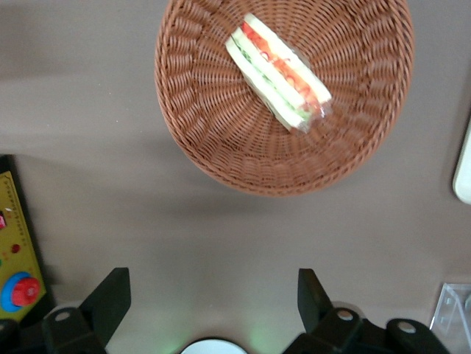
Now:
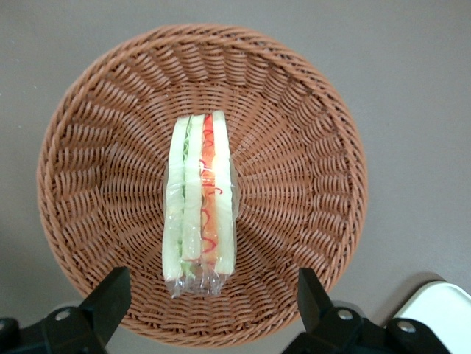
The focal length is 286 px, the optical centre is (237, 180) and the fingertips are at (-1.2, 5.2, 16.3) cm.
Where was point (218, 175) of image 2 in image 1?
[280, 52]
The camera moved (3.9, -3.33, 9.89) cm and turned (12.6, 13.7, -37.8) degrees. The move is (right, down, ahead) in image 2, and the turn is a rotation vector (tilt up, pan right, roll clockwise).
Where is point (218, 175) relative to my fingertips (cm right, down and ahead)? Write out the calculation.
Match in image 1: (280, 52)
Lens distortion: small
Corrected for the turn = (280, 52) rotated by (-12.6, -13.7, 37.8) degrees = (259, 147)
Shift in x = 259 - 218 = 41 px
Pixels from centre = 259 - 237 = 22 px
Depth = (focal length * move right - pixels from centre * move ahead) / shift = (286 * 3.9 - 22 * 9.89) / 41 = (1115.4 - 217.58) / 41 = 897.82 / 41 = 21.9 cm
Right of the camera = (x - centre x) * depth / focal length = (218 - 237) * 21.9 / 286 = -1.5 cm
Down from the camera = (y - centre y) * depth / focal length = (175 - 180) * 21.9 / 286 = -0.4 cm
Offset = (right, down, depth) - fingertips = (-1.5, -0.4, 21.9) - (-1.2, 5.2, 16.3) = (-0.3, -5.6, 5.6) cm
Between the fingers? no
